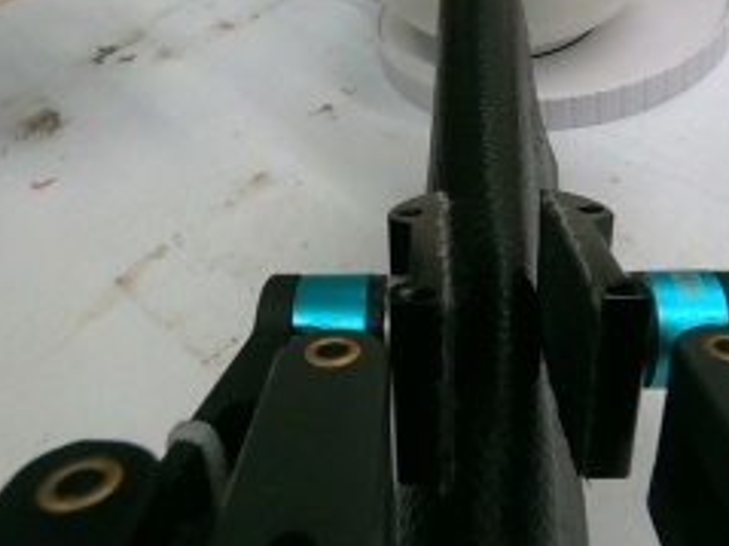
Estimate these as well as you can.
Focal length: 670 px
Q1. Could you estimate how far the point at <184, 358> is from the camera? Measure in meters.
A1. It's roughly 0.235 m from the lens.

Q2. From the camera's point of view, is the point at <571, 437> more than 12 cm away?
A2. No

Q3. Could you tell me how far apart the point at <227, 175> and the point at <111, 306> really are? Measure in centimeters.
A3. It comes to 7.5 cm.

